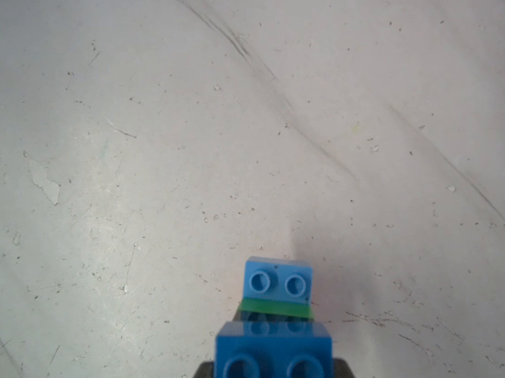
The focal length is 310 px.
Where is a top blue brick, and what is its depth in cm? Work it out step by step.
Position in the image: (276, 279)
Endpoints: (244, 276), (311, 283)
Size in the image = sqrt((311 - 244)^2 + (283 - 276)^2) = 67 px
True size ≈ 2.8 cm
Depth = focal length * true size / size in the image = 310 * 2.8 / 67 = 13.0 cm
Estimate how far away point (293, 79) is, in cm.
20.7
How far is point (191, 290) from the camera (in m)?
0.202
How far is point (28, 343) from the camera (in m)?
0.203
